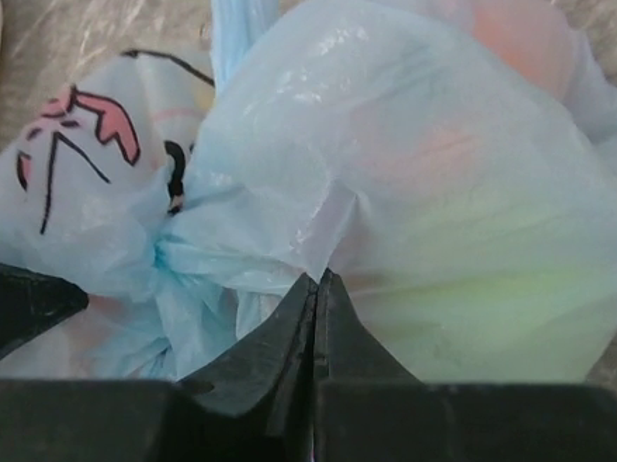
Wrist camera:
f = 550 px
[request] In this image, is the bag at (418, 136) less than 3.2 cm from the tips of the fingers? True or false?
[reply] False
